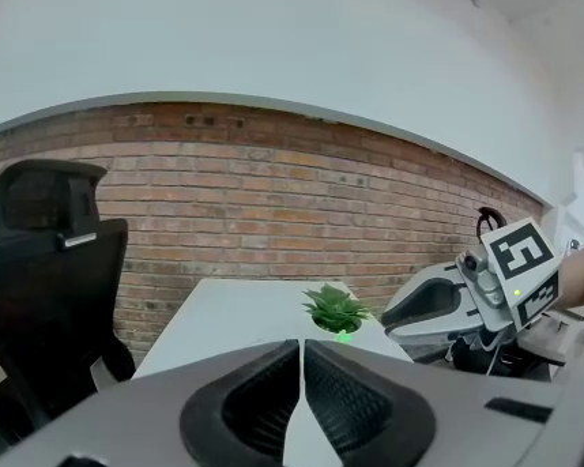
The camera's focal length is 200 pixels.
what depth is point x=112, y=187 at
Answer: around 68.6 cm
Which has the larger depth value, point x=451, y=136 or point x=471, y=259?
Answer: point x=451, y=136
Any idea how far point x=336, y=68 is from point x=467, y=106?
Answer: around 78.6 cm
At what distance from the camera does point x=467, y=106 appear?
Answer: around 79.3 cm
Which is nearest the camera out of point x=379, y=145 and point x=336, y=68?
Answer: point x=336, y=68
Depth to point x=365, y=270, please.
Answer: around 96.8 cm
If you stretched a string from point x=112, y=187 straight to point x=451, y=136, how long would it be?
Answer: around 154.4 cm
